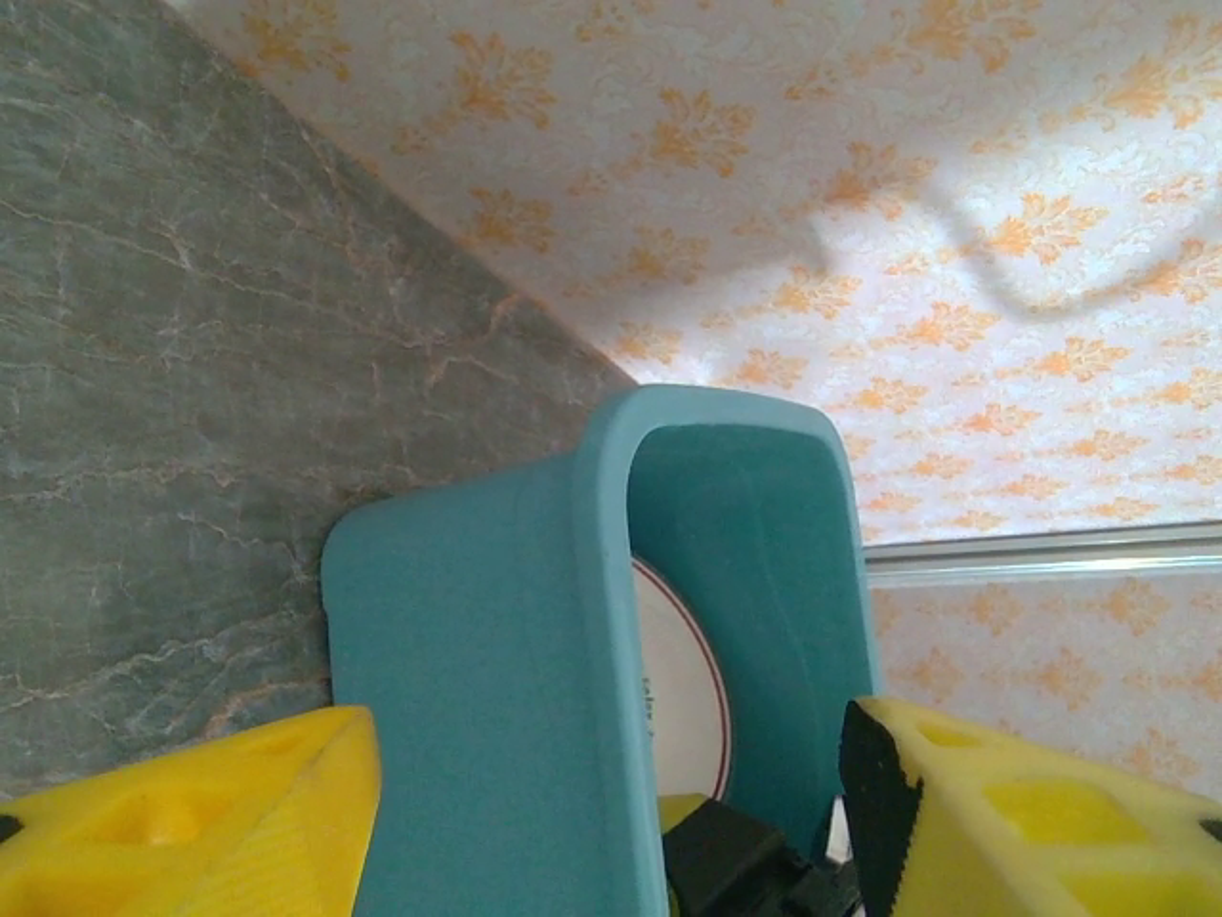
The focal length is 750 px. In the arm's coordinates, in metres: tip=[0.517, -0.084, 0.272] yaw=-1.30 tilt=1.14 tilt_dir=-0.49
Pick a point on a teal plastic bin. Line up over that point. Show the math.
Teal plastic bin: at (482, 602)
Going straight down, the gripper lands: left of the picture
Gap right in the picture ~ 0.117 m
Gap up in the picture ~ 0.031 m
Picture right, in the arm's axes = (cos(yaw), sin(yaw)) = (cos(-1.30), sin(-1.30)) = (0.267, -0.964)
Picture up, in the arm's axes = (-sin(yaw), cos(yaw)) = (0.964, 0.267)
Move = gap right * picture right + gap up * picture up = 0.117 * (0.267, -0.964) + 0.031 * (0.964, 0.267) = (0.061, -0.105) m
New position = tip + move = (0.517, -0.084) + (0.061, -0.105) = (0.578, -0.189) m
Length of the move = sqrt(0.061**2 + (-0.105)**2) = 0.121 m
Already lined up (within 0.02 m)? 0.121 >= 0.02, so no
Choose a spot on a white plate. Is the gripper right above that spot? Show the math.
White plate: at (684, 692)
Going straight down, the gripper lands: left of the picture
Gap right in the picture ~ 0.297 m
Gap up in the picture ~ -0.007 m
Picture right, in the arm's axes = (cos(yaw), sin(yaw)) = (cos(-1.30), sin(-1.30)) = (0.267, -0.964)
Picture up, in the arm's axes = (-sin(yaw), cos(yaw)) = (0.964, 0.267)
Move = gap right * picture right + gap up * picture up = 0.297 * (0.267, -0.964) + (-0.007) * (0.964, 0.267) = (0.073, -0.288) m
New position = tip + move = (0.517, -0.084) + (0.073, -0.288) = (0.590, -0.372) m
Length of the move = sqrt(0.073**2 + (-0.288)**2) = 0.297 m
Lined up (within 0.02 m)? 0.297 >= 0.02, so no
